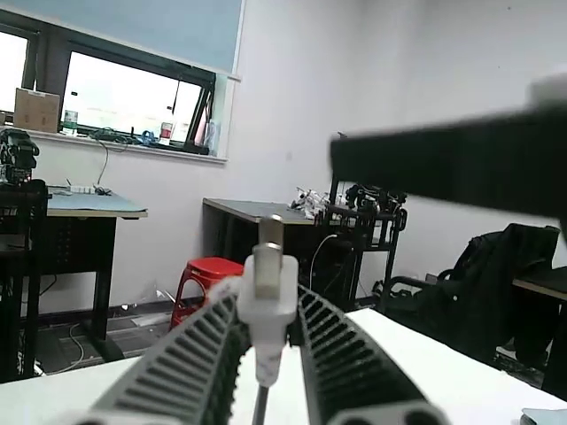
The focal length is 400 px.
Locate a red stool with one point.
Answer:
(203,274)

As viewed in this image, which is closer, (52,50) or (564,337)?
(564,337)

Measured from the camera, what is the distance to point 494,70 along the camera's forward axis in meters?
1.675

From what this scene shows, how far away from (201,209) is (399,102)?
1.142 metres

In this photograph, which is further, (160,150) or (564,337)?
(160,150)

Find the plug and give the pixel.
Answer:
[267,289]

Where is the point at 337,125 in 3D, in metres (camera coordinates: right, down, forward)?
(0.319, -0.411, 2.037)

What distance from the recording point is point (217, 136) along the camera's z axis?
1.680 m

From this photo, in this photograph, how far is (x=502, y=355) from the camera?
992 millimetres

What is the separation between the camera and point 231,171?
1748mm

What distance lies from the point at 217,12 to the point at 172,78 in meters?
0.301

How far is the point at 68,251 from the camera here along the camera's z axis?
119.3 centimetres

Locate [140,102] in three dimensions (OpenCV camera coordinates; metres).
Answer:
(-0.509, -0.394, 1.527)

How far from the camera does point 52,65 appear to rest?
1.325 m

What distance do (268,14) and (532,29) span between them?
3.409ft

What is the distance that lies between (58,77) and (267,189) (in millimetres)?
933

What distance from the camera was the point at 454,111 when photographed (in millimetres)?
1812

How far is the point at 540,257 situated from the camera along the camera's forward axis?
0.955 meters
